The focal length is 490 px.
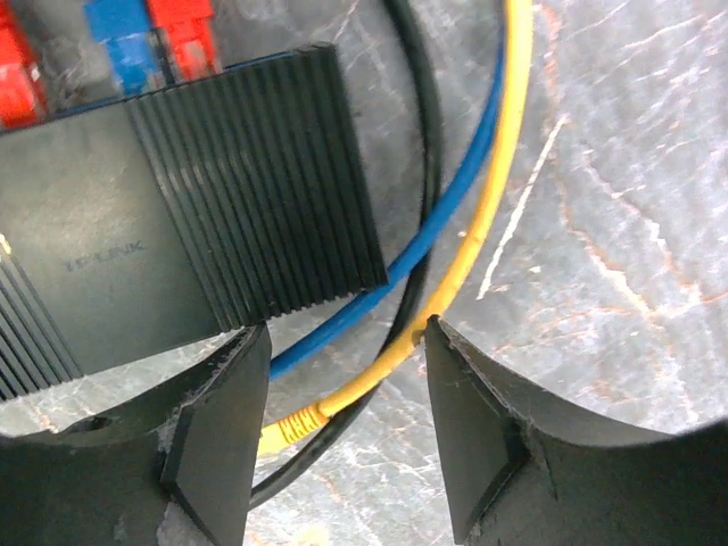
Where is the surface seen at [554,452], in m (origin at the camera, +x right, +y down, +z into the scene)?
(0.023, 0.022, 0.061)

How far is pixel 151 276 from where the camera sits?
0.410 feet

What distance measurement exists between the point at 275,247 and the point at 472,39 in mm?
85

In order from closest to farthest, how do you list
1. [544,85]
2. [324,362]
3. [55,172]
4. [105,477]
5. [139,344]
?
1. [105,477]
2. [55,172]
3. [139,344]
4. [544,85]
5. [324,362]

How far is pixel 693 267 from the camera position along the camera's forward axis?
20.4 centimetres

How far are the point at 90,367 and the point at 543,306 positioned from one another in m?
0.158

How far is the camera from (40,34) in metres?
0.120

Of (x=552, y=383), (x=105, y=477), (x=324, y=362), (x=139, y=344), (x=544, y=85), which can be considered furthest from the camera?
(x=552, y=383)

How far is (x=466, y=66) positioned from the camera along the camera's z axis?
14.9 centimetres

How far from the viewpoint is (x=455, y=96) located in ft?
0.498

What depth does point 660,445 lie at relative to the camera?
0.138 ft

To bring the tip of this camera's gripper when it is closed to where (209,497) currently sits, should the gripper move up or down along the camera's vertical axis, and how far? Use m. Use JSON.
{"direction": "down", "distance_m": 0.022}

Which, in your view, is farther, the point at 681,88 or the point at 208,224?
the point at 681,88

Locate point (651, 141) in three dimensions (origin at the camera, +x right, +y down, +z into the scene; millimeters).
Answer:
(101, -46, 174)

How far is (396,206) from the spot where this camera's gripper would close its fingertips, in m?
0.044

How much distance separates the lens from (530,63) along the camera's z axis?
6.01 inches

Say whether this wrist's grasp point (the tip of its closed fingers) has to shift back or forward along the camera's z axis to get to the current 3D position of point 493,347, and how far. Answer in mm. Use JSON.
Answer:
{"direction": "forward", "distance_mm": 47}

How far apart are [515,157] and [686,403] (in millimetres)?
165

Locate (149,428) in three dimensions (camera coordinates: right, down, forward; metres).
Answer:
(-0.031, 0.023, 0.071)

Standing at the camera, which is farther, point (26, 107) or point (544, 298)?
point (544, 298)

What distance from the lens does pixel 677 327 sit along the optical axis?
8.53 inches

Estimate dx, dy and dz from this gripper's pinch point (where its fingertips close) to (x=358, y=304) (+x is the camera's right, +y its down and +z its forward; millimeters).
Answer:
(3, -7, 10)

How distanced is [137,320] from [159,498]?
0.076 metres

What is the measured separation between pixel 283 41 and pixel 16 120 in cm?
6.9

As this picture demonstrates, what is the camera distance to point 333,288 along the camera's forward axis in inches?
5.51

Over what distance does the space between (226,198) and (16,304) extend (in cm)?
5.8

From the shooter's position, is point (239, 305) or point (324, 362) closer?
point (239, 305)
